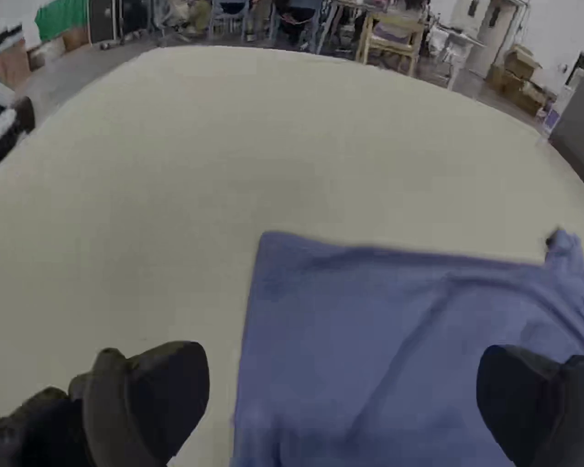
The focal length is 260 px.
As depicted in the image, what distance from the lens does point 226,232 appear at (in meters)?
0.34

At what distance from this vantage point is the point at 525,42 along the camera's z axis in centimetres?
303.8

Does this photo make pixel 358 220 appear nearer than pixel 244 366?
No

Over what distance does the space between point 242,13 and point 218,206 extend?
3.19m

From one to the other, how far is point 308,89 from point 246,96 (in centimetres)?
17.6

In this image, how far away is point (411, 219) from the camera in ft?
1.21

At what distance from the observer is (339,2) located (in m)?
2.19

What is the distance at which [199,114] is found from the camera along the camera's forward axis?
527mm

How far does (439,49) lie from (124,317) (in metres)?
5.00

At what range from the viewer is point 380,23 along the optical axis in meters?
1.87

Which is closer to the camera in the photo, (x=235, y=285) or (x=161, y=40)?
(x=235, y=285)

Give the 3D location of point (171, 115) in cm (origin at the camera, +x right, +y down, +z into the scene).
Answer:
(-28.5, -26.1, 52.5)

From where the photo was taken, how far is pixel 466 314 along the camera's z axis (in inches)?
10.67

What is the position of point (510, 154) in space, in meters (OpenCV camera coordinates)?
(0.661, -0.246, 0.578)

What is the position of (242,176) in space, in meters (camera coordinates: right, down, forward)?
(-0.080, -0.088, 0.403)

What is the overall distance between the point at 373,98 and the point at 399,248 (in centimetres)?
53.8

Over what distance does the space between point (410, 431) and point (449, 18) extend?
631.3 cm

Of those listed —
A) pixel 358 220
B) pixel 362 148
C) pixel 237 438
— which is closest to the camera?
pixel 237 438

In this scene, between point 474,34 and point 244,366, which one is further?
point 474,34

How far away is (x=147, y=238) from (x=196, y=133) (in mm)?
253

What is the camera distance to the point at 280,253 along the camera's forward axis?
32.0cm

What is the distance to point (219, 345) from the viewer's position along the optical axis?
0.25 metres

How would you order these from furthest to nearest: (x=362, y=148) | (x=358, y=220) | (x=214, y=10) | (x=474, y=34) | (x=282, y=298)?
(x=474, y=34) > (x=214, y=10) > (x=362, y=148) > (x=358, y=220) > (x=282, y=298)
